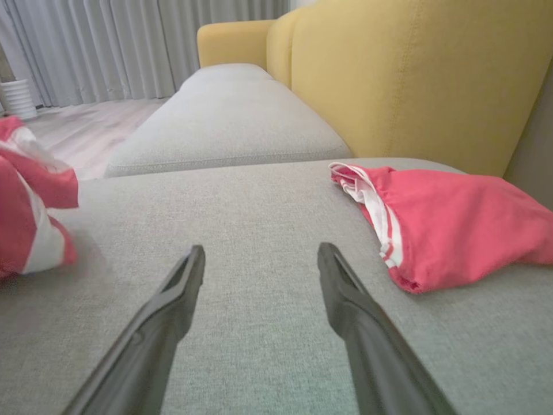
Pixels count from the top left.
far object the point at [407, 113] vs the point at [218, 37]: point at [218, 37]
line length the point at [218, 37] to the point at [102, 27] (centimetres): 158.0
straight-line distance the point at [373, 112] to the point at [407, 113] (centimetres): 6.9
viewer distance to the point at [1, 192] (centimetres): 16.4
